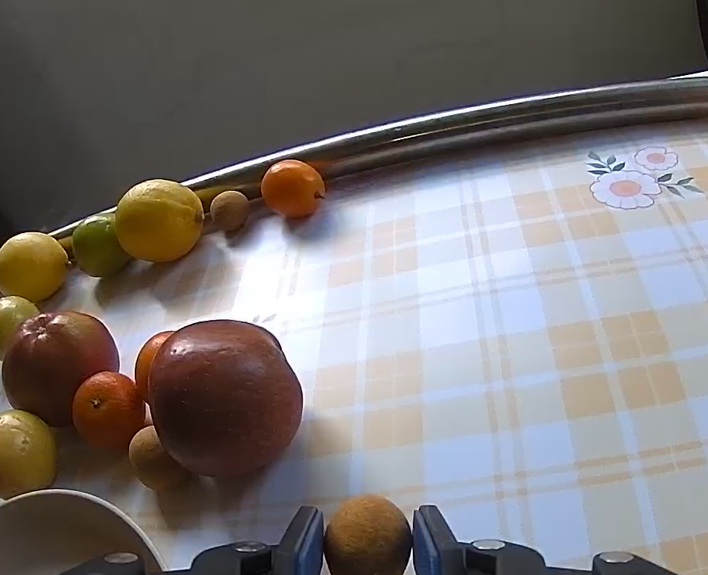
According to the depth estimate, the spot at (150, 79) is 1.37 m from the camera.
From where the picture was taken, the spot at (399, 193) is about 0.36 m away.
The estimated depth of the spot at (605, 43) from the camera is 1.22 m.
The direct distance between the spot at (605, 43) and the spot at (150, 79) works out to 1.11 m.
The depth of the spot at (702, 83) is 0.32 m.
